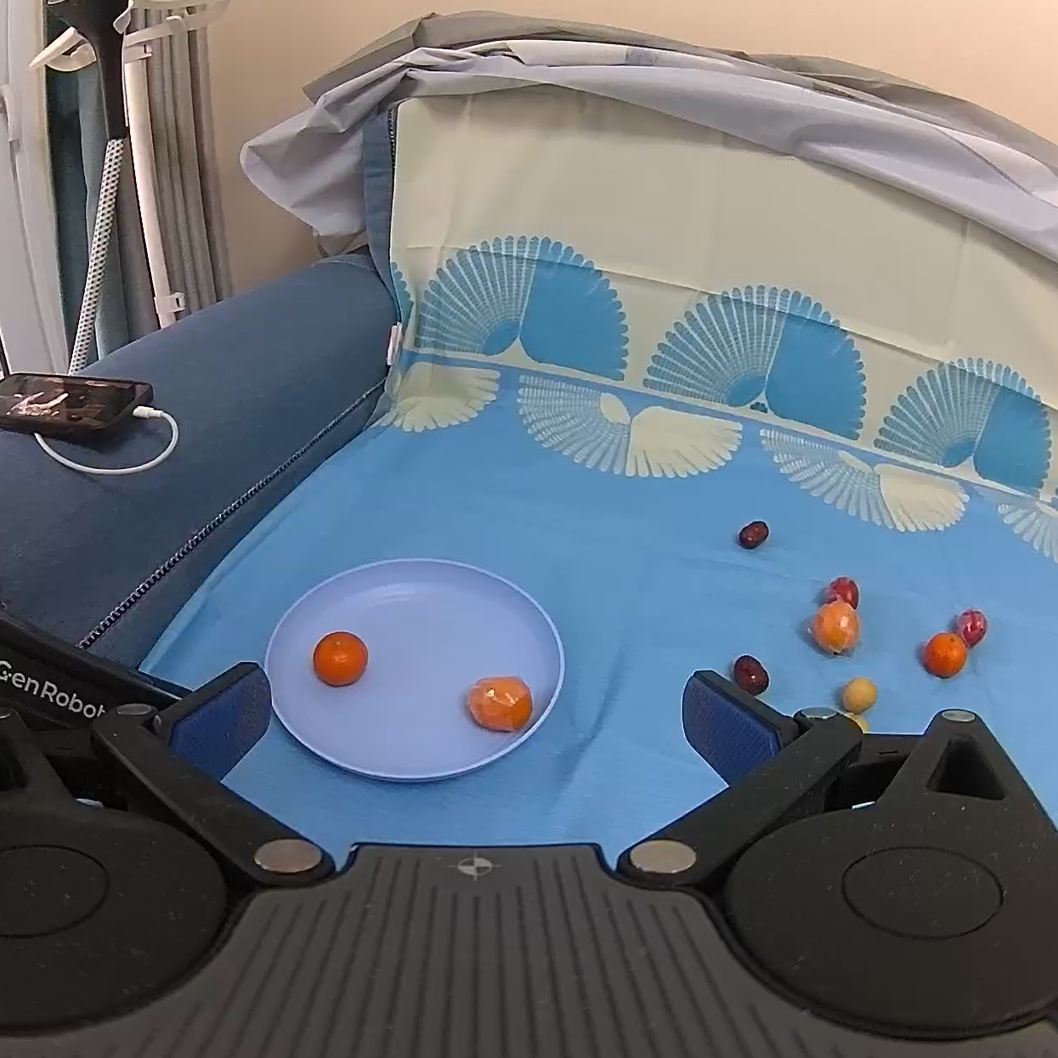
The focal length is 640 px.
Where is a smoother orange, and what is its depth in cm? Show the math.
Position in the image: (338, 657)
Opposite edges: (340, 632), (340, 686)
Size in the image = 686 - 632 = 54 px
Physical size ~ 3.5 cm
Distance = focal length * physical size / size in the image = 640 * 3.5 / 54 = 41.5 cm
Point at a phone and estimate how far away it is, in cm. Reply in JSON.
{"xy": [74, 407], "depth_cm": 39.2}
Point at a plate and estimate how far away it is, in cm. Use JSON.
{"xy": [438, 626], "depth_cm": 45.5}
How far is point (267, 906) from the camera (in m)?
0.048
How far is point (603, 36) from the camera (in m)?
0.590
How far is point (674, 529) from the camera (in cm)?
56.3
